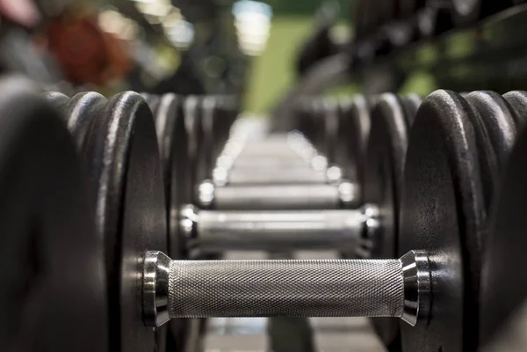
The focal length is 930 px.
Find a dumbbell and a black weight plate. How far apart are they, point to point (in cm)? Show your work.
Dumbbell: at (319, 221), depth ~ 66.9 cm
Black weight plate: at (386, 187), depth ~ 65.9 cm
Gap in the image plane ~ 5.3 cm
Depth gap = 66.9 - 65.9 = 1.0 cm
Straight-line distance = sqrt(gap in the image plane**2 + depth gap**2) = sqrt(5.3**2 + 1.0**2) = 5.4 cm
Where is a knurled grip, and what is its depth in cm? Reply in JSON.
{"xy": [285, 288], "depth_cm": 52.8}
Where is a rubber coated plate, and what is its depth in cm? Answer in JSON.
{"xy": [444, 219], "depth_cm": 49.6}
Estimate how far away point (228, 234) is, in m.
0.664
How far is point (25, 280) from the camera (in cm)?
40.7
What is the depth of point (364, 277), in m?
0.530
